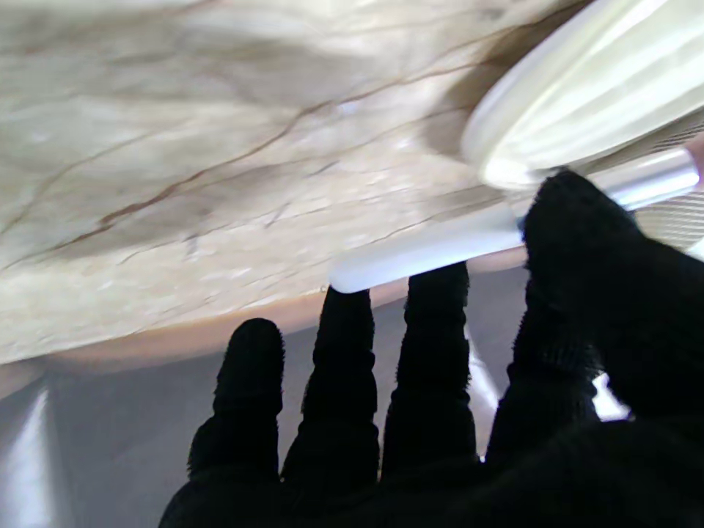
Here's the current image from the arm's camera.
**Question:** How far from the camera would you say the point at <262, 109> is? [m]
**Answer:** The point at <262, 109> sits about 0.130 metres away.

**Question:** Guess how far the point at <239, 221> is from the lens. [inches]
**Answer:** 8.0 inches.

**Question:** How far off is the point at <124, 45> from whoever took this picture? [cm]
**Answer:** It's about 9.7 centimetres away.

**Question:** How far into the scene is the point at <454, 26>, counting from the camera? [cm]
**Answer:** The point at <454, 26> sits about 11.6 centimetres away.

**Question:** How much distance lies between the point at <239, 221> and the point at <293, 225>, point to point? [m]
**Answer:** It's about 0.035 metres.

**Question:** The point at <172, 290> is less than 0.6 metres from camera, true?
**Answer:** Yes

